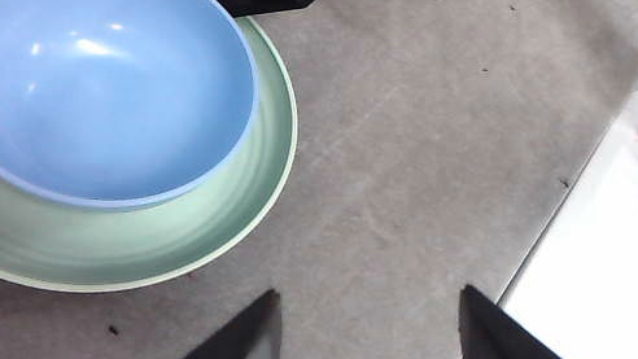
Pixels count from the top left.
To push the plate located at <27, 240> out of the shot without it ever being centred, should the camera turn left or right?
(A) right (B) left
(A) right
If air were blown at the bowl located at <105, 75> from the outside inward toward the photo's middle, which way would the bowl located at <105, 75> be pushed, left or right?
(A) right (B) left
(A) right
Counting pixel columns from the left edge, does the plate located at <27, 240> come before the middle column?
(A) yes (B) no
(A) yes
